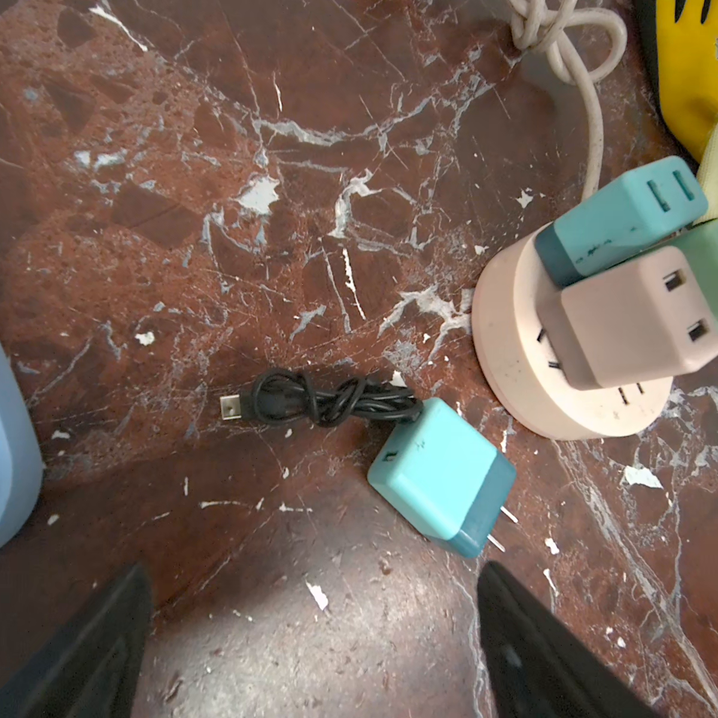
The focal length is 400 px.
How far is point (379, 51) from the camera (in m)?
0.22
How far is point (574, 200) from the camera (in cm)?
24.9
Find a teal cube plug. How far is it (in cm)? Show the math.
Pixel: (442, 474)
Opposite edges: (410, 521), (484, 438)
Size in the image = sqrt((484 - 410)**2 + (521 - 438)**2) = 111 px
Physical size ~ 4.3 cm
Distance = focal length * physical size / size in the image = 400 * 4.3 / 111 = 15.5 cm
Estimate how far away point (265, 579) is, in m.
0.15
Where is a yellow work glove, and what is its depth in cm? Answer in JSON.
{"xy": [705, 51], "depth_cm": 28.6}
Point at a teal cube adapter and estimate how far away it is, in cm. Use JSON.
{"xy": [649, 203], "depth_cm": 14.8}
